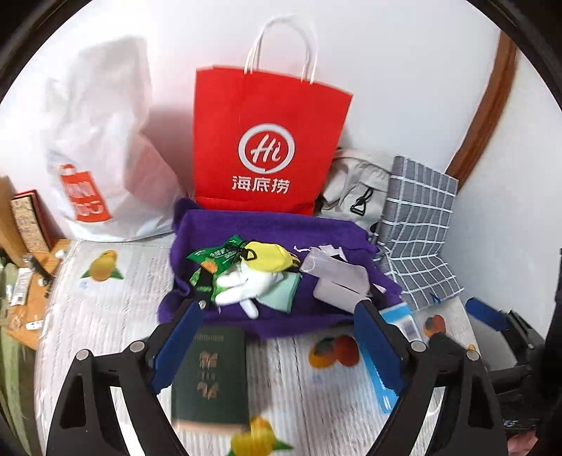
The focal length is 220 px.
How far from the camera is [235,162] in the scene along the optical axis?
0.317 metres

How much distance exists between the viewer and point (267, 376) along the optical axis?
9.48 inches

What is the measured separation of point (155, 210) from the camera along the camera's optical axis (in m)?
0.302

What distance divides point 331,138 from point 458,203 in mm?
552

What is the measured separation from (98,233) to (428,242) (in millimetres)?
699

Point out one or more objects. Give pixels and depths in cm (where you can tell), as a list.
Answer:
- red paper bag (266, 147): 30.4 cm
- green snack packet (210, 257): 29.5 cm
- white plastic bag (102, 168): 18.8 cm
- beige bag (358, 189): 40.3 cm
- white glove (242, 284): 27.1 cm
- white mesh bag (334, 276)

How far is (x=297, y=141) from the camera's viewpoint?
303mm

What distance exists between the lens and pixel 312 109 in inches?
10.48

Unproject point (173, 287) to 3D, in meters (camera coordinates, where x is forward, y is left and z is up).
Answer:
(0.259, 0.137, -0.058)

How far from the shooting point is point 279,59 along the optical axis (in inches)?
10.86

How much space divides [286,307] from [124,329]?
0.239 meters

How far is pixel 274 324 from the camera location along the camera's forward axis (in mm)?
258

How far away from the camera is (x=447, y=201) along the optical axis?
40.7 centimetres

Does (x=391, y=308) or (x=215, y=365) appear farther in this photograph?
(x=391, y=308)

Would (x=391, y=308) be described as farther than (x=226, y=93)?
Yes

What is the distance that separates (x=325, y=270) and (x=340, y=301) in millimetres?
53

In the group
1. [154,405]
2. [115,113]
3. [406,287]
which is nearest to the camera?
[154,405]

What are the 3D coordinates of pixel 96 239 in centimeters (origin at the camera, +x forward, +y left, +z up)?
(29.3, 33.1, 0.7)
